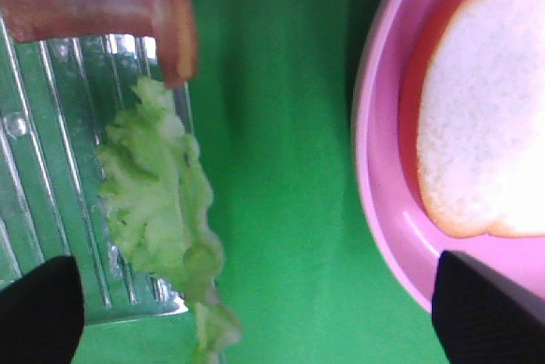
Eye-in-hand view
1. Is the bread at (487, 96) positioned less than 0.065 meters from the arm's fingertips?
no
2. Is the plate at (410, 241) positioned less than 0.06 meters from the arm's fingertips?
no
